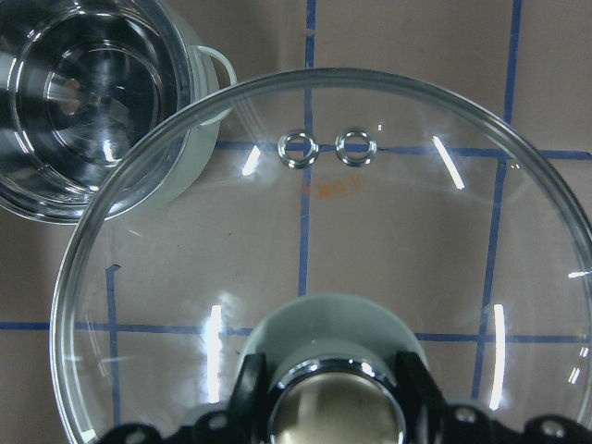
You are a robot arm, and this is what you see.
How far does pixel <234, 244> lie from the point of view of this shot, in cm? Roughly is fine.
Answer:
about 53 cm
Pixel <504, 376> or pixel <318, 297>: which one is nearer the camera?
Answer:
pixel <318, 297>
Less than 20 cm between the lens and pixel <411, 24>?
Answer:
no
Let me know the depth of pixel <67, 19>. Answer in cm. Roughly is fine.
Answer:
about 44 cm
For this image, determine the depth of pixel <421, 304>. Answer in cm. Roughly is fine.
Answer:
about 55 cm
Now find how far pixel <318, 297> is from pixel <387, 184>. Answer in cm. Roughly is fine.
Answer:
about 39 cm
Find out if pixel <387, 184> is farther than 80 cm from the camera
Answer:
no
